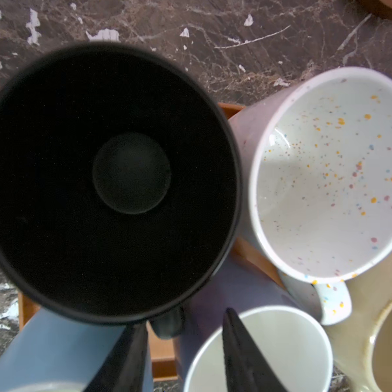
Input: The surface at (239, 91) — depth? A rough figure will do. Spell it out.
Output: One hundred eighty-two millimetres
Input: How far into the scene is the surface at (45, 19), counting from the camera? A rough figure will do. Spell it out.
Output: One hundred forty-three millimetres
Input: Quick one: the surface at (246, 83) or the surface at (381, 207), which is farther out from the camera?
Output: The surface at (246, 83)
Input: How far off is the surface at (254, 96) from whoever took this picture? A rough figure will do. Spell it out.
Output: One hundred eighty-five millimetres
Input: Range to the surface at (197, 358)? A rough figure will do. Spell it out.
Output: One hundred six millimetres
Input: If you stretched a string from the surface at (254, 96) straight to the surface at (197, 358), how long would it be? A rough figure will do. Spell it out.
Output: One hundred seventy-seven millimetres
Input: Measure the straight-line distance from the surface at (45, 19) to the surface at (381, 207). A rough figure will do. Spell it out.
Output: Two hundred thirty-four millimetres
Input: From the camera, how far is the surface at (327, 12)? A rough figure will do. Spell it out.
Output: One hundred eighty-nine millimetres
